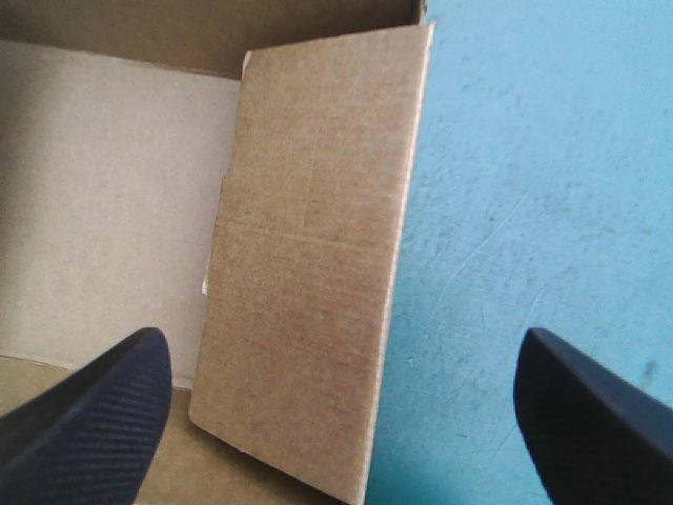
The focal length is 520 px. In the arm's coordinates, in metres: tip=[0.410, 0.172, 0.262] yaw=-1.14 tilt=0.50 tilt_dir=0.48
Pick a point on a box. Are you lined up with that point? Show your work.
Box: pixel (118, 141)
Going straight down, the gripper lands at: (342, 341)
Error right in the picture ~ -0.131 m
Error up in the picture ~ 0.104 m
Picture right, in the arm's axes = (cos(yaw), sin(yaw)) = (cos(-1.14), sin(-1.14)) = (0.418, -0.909)
Picture up, in the arm's axes = (-sin(yaw), cos(yaw)) = (0.909, 0.418)
Move = error right * picture right + error up * picture up = -0.131 * (0.418, -0.909) + 0.104 * (0.909, 0.418) = (0.040, 0.163) m
Goal = tip + move = (0.410, 0.172) + (0.040, 0.163) = (0.450, 0.335) m
Length of the move = sqrt(0.040**2 + 0.163**2) = 0.168 m
Lined up (within 0.02 m)? 0.168 >= 0.02, so no
